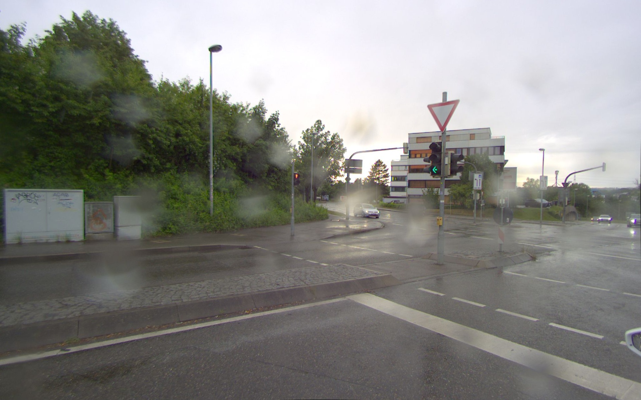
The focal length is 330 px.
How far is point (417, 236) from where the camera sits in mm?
15641

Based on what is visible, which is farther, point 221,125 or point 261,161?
point 261,161

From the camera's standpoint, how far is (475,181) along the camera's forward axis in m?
32.2

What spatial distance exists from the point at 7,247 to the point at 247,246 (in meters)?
6.67

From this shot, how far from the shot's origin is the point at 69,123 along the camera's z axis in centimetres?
1262

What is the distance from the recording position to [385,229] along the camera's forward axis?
1824 centimetres

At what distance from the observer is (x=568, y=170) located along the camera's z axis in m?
37.5

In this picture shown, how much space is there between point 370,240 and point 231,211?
7.12 meters

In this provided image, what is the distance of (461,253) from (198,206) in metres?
11.1

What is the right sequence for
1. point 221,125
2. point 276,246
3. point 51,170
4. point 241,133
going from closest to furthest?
point 276,246, point 51,170, point 221,125, point 241,133

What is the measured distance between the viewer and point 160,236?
12.4m

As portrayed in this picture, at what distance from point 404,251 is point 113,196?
9785mm

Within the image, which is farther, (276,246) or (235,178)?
(235,178)

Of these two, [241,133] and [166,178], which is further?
[241,133]

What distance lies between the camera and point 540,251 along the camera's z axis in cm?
1124

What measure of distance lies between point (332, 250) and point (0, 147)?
12318mm

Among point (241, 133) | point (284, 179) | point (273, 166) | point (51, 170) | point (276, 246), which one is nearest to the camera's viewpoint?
point (276, 246)

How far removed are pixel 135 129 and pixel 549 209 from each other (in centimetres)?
6443

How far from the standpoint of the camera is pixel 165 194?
1479 centimetres

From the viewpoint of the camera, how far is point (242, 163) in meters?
23.2

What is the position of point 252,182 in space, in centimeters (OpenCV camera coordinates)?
(-517, -137, 2400)

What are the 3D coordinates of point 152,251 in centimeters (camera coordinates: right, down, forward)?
(-482, 134, 928)

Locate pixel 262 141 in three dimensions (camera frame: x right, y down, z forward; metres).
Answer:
(-3.96, -3.83, 21.38)
